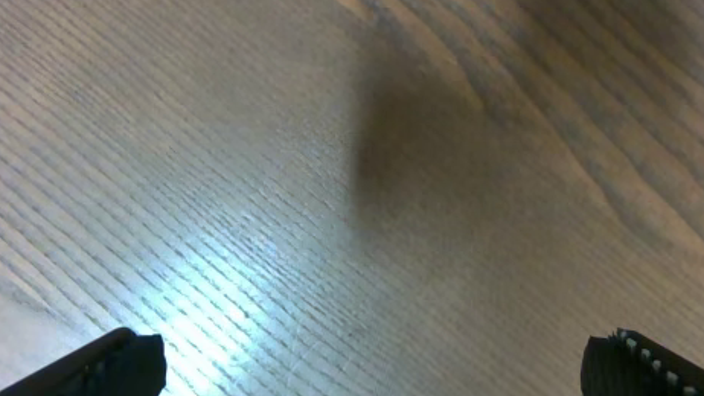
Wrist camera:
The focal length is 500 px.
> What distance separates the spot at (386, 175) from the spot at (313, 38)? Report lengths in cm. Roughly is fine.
Approx. 7 cm.
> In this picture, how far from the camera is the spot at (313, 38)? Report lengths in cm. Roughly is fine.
Approx. 21 cm.
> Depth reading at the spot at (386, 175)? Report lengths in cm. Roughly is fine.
Approx. 21 cm.
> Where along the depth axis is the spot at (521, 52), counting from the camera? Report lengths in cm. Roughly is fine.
Approx. 21 cm.
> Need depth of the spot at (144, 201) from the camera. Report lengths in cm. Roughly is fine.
Approx. 22 cm.
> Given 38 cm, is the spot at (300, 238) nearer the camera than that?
Yep.
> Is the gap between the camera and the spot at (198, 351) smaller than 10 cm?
Nope.
